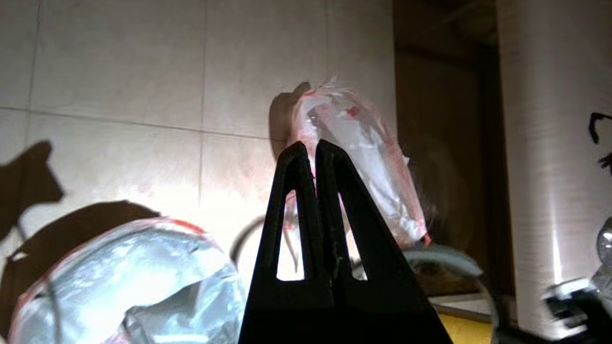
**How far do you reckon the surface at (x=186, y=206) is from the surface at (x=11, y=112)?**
344 millimetres.

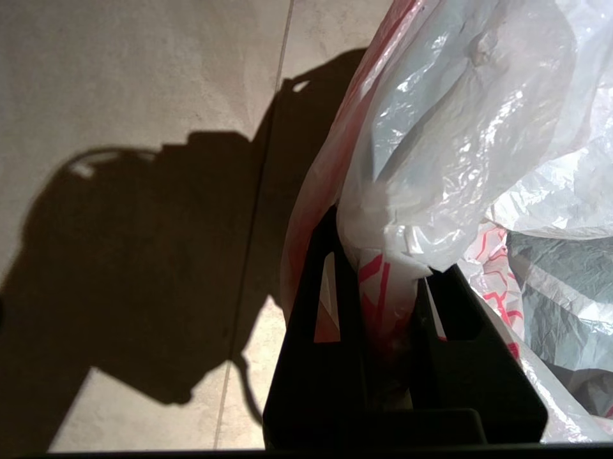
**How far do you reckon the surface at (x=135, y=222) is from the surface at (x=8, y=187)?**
104 millimetres.

